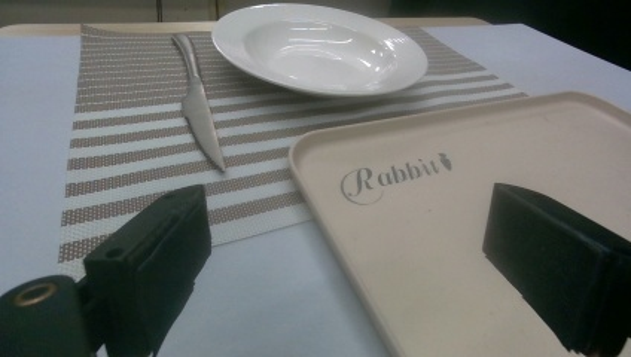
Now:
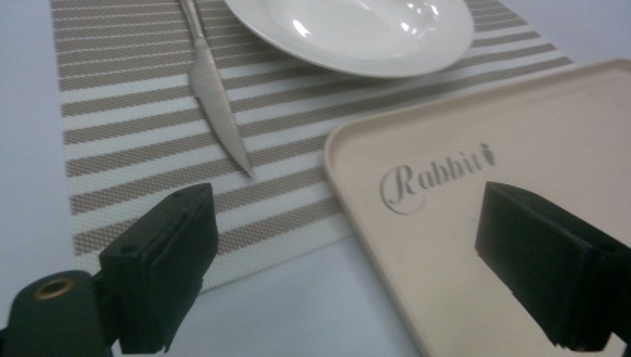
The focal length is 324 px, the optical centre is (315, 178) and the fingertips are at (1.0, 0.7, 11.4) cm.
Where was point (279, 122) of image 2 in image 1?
[254, 136]
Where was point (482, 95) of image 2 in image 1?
[440, 116]
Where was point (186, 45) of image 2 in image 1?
[184, 83]
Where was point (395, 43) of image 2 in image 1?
[361, 79]
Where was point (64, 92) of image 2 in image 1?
[77, 114]
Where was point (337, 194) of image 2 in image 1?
[300, 188]
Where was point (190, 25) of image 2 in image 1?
[189, 69]
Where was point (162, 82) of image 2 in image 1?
[160, 108]
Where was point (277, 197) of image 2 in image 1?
[246, 189]
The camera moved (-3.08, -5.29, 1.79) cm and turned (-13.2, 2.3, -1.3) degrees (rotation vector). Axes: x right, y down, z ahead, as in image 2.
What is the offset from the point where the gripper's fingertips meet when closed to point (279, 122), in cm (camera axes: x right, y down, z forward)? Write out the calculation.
Match in image 1: (254, 136)
Lens distortion: small
Without the rotation = (254, 136) rotated by (13.2, -2.3, 1.3) degrees = (238, 54)
Disparity in y = 54 - 122 = -68 px
Pixels from centre = 54 - 178 = -124 px
Depth = (focal length * move down - pixels from centre * move ahead) / disparity = (324 * (-5.29) - (-124) * 1.79) / (-68) = (-1713.96 - (-221.96)) / (-68) = -1492 / (-68) = 21.9 cm
Right of the camera = (x - centre x) * depth / focal length = (279 - 315) * 21.9 / 324 = -2.4 cm
Down from the camera = (y - centre y) * depth / focal length = (122 - 178) * 21.9 / 324 = -3.8 cm
From the fingertips = (right, down, depth) - fingertips = (-2.4, -3.8, 21.9) - (1.0, 0.7, 11.4) = (-3.4, -4.5, 10.5) cm
Would closing now pinch that exact spot? no
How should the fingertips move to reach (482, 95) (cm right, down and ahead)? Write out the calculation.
Match in image 1: (440, 116)
Lens distortion: small
Without the rotation = (440, 116) rotated by (13.2, -2.3, 1.3) degrees = (436, 38)
Disparity in y = 38 - 95 = -57 px
Pixels from centre = 38 - 178 = -140 px
Depth = (focal length * move down - pixels from centre * move ahead) / disparity = (324 * (-5.29) - (-140) * 1.79) / (-57) = (-1713.96 - (-250.6)) / (-57) = -1463.36 / (-57) = 25.7 cm
Right of the camera = (x - centre x) * depth / focal length = (482 - 315) * 25.7 / 324 = 13.2 cm
Down from the camera = (y - centre y) * depth / focal length = (95 - 178) * 25.7 / 324 = -6.6 cm
From the fingertips = (right, down, depth) - fingertips = (13.2, -6.6, 25.7) - (1.0, 0.7, 11.4) = (12.2, -7.3, 14.3) cm
Would closing now pinch that exact spot? no
